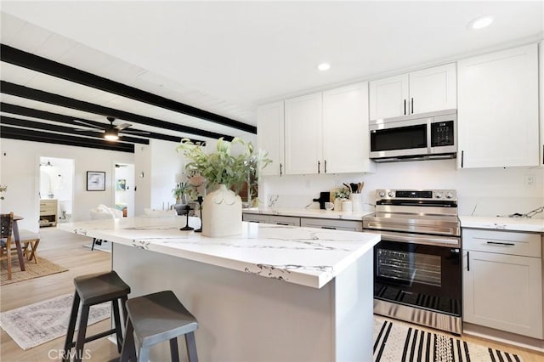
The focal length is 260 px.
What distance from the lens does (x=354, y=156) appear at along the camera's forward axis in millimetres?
2973

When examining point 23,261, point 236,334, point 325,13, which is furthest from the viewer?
point 23,261

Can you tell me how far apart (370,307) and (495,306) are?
1.34 meters

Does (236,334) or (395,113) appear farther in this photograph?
(395,113)

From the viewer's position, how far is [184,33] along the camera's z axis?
205cm

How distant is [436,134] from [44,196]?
1170 cm

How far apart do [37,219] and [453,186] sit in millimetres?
9244

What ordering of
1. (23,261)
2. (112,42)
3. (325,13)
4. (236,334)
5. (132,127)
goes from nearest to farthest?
(236,334) < (325,13) < (112,42) < (23,261) < (132,127)

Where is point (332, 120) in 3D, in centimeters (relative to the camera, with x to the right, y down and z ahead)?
(72, -72, 312)

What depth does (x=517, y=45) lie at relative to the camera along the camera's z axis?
2195 millimetres

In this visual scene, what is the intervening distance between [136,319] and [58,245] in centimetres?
593

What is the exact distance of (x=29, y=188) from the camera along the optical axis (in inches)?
273

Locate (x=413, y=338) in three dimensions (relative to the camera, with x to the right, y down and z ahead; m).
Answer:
(1.14, 1.27, 2.11)

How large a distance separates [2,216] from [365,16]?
4.95m

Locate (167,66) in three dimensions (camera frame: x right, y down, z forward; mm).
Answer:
(-1033, -1134, 2604)

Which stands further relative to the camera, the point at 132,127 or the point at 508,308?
the point at 132,127

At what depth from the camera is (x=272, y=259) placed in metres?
0.99

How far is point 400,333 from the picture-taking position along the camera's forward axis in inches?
86.1

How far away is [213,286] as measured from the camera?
1418mm

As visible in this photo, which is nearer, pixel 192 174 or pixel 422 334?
pixel 192 174

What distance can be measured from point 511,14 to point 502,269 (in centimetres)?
186

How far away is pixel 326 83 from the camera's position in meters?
3.06

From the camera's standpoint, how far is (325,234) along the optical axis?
1486 mm
